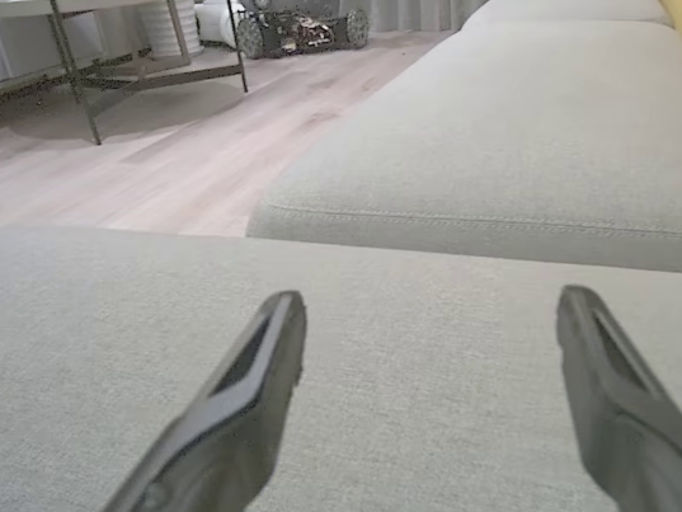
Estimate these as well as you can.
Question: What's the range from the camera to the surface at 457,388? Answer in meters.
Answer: 0.309 meters

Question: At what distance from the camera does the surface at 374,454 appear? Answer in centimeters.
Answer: 27.9 centimeters

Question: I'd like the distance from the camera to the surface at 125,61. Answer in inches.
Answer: 132.0 inches

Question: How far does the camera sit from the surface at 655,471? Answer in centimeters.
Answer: 6.9 centimeters

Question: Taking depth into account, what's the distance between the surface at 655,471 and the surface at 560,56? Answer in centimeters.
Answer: 110.5 centimeters

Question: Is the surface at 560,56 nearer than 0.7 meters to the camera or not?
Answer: No

